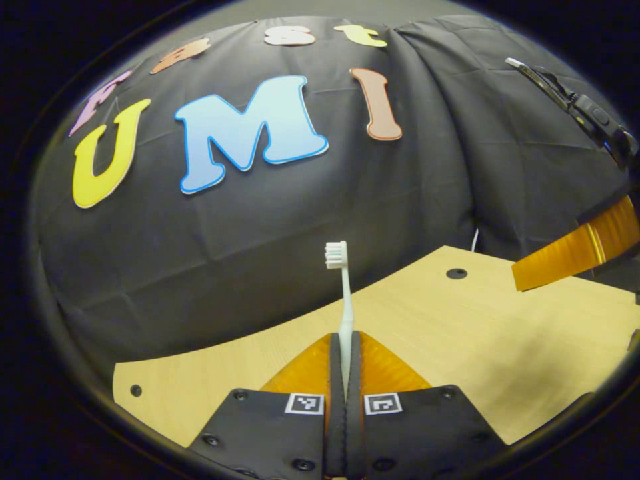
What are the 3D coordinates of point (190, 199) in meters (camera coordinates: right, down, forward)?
(-0.350, -0.122, 0.481)

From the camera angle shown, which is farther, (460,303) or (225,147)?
(225,147)

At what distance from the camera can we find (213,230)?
508 mm

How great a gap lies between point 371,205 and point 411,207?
16.8 centimetres

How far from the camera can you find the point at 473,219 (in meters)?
0.79

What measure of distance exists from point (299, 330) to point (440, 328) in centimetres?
33.0

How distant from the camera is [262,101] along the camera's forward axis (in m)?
0.49

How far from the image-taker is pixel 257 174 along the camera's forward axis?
20.74 inches

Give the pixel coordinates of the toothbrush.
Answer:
[343, 293]

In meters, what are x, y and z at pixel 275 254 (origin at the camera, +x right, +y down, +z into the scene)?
(-0.120, 0.043, 0.562)

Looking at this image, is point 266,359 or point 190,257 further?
point 190,257

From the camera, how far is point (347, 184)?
59.3 cm

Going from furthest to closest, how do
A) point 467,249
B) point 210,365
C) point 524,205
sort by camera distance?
1. point 467,249
2. point 524,205
3. point 210,365

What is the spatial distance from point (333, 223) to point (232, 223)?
0.28 meters

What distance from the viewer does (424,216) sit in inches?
27.42

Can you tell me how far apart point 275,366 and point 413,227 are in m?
0.64

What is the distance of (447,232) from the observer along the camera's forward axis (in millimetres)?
744

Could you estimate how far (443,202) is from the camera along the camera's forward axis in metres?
0.72

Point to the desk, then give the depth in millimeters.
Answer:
[452, 333], 320 millimeters
